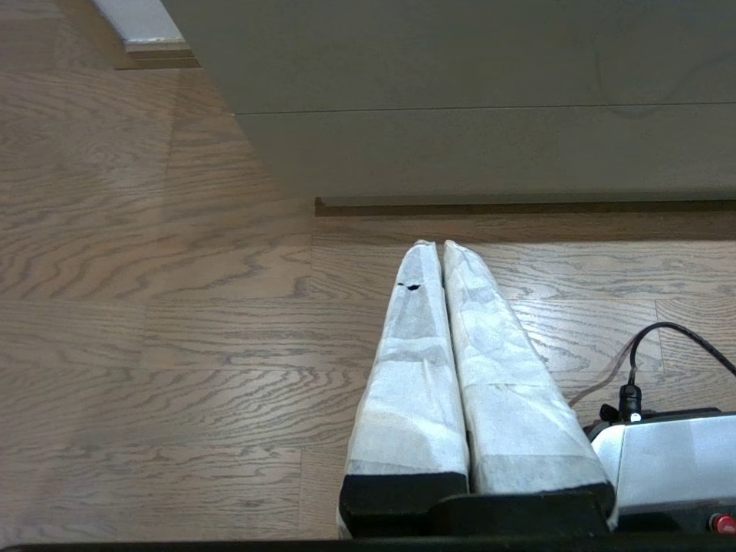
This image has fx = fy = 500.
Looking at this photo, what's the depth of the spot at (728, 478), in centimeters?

55.1 cm

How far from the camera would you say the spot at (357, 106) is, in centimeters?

61.4 cm

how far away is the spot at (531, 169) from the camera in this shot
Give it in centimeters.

75.7 cm

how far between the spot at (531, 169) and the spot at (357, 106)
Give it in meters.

0.303 m

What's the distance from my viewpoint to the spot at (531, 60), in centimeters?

51.8 cm

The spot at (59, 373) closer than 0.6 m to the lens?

No

